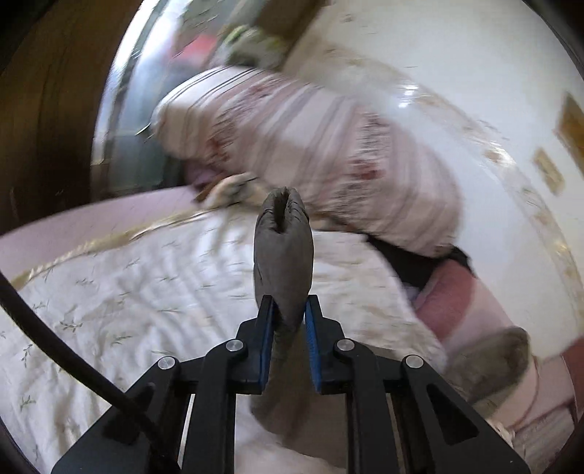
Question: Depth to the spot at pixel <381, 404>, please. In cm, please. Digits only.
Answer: 4.5

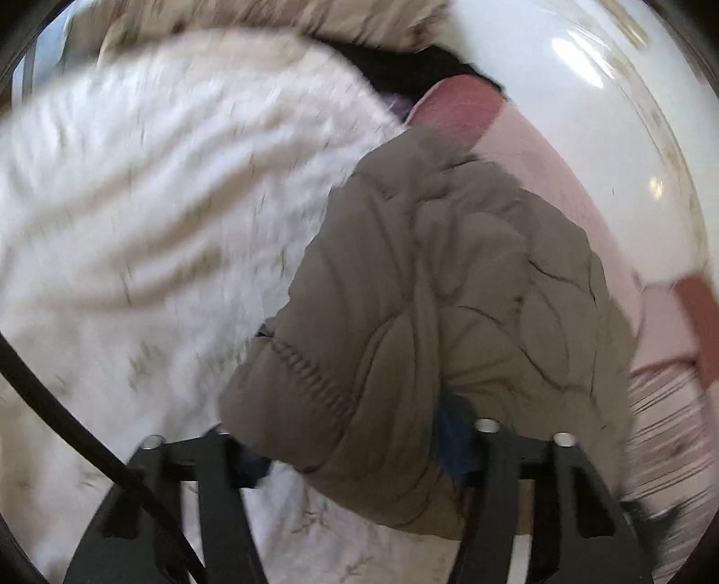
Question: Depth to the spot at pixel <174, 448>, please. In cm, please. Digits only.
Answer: 6.4

